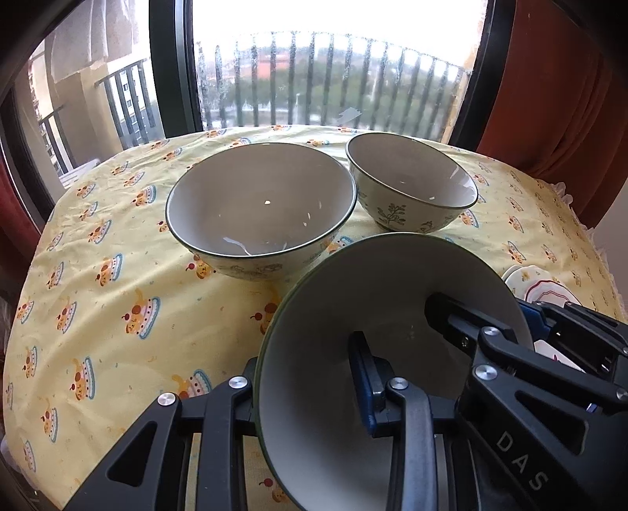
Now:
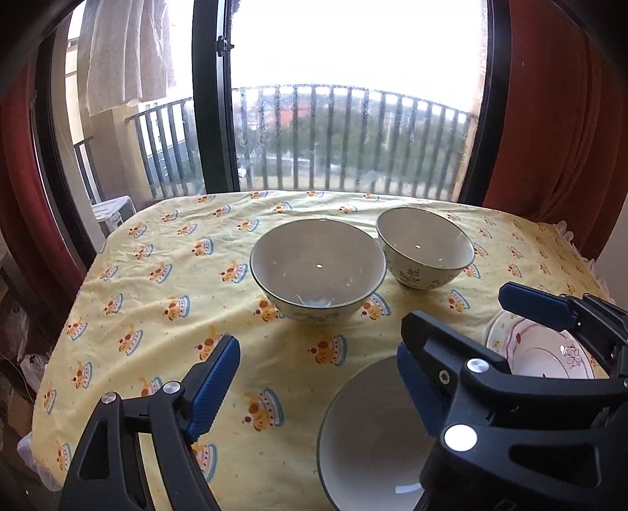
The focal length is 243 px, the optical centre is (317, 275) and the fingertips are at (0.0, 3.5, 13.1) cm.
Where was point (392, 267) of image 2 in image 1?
[368, 203]
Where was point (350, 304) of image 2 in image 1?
[297, 249]
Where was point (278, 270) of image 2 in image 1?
[211, 210]
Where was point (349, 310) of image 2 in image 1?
[302, 258]
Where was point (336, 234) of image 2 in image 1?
[290, 160]
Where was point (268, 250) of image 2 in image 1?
[198, 185]
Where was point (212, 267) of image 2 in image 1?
[151, 217]
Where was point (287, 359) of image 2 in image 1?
[225, 329]
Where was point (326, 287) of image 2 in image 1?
[275, 229]
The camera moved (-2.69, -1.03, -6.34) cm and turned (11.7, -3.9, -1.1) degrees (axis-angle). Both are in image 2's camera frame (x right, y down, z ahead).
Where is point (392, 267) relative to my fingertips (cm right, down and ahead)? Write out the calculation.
Match in image 1: (368, 203)
Lens distortion: too large to triangulate
Depth by eye: about 24.8 cm
Right of the camera: about 7.9 cm
Down from the camera: about -0.8 cm
From the fingertips = (right, down, depth) - fingertips = (7.9, -0.8, 24.8) - (0.0, 3.5, 13.1) = (7.9, -4.3, 11.7) cm
Is that point where the fingertips would close? no
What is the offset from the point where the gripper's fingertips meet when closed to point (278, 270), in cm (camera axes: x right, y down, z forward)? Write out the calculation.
Match in image 1: (211, 210)
Lens distortion: too large to triangulate
Depth by eye: about 23.2 cm
Right of the camera = (x - centre x) * depth / focal length = (278 - 317) * 23.2 / 243 = -3.7 cm
Down from the camera = (y - centre y) * depth / focal length = (270 - 275) * 23.2 / 243 = -0.5 cm
From the fingertips = (right, down, depth) - fingertips = (-3.7, -0.5, 23.2) - (0.0, 3.5, 13.1) = (-3.7, -4.0, 10.1) cm
Is that point where the fingertips would close? no
